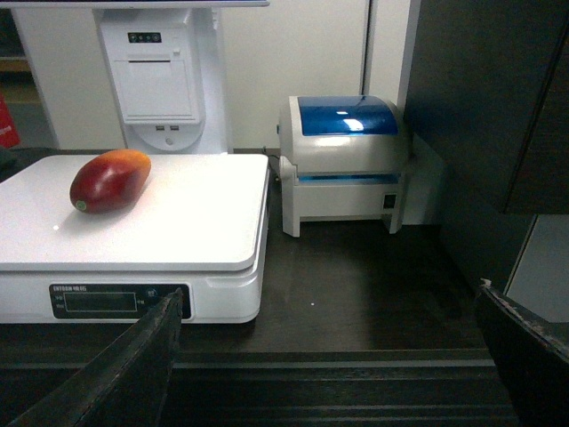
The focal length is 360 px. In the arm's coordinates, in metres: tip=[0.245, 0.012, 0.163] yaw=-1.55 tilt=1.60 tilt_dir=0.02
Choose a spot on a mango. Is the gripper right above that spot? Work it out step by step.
Mango: at (108, 184)
Where the gripper would land: below the picture
Offset right in the picture: about -0.201 m
Offset up in the picture: about 0.263 m
Picture right, in the arm's axes = (cos(yaw), sin(yaw)) = (cos(-1.55), sin(-1.55)) = (0.021, -1.000)
Picture up, in the arm's axes = (-sin(yaw), cos(yaw)) = (1.000, 0.021)
Move = offset right * picture right + offset up * picture up = -0.201 * (0.021, -1.000) + 0.263 * (1.000, 0.021) = (0.259, 0.207) m
Target = tip + move = (0.245, 0.012) + (0.259, 0.207) = (0.504, 0.219) m
Length of the move = sqrt(0.259^2 + 0.207^2) = 0.332 m
Lined up (within 0.02 m)? 0.332 >= 0.02, so no
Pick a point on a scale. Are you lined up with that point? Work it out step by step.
Scale: at (101, 258)
Where the gripper would land: below the picture
Offset right in the picture: about -0.183 m
Offset up in the picture: about 0.191 m
Picture right, in the arm's axes = (cos(yaw), sin(yaw)) = (cos(-1.55), sin(-1.55)) = (0.021, -1.000)
Picture up, in the arm's axes = (-sin(yaw), cos(yaw)) = (1.000, 0.021)
Move = offset right * picture right + offset up * picture up = -0.183 * (0.021, -1.000) + 0.191 * (1.000, 0.021) = (0.187, 0.187) m
Target = tip + move = (0.245, 0.012) + (0.187, 0.187) = (0.432, 0.199) m
Length of the move = sqrt(0.187^2 + 0.187^2) = 0.264 m
Lined up (within 0.02 m)? 0.264 >= 0.02, so no
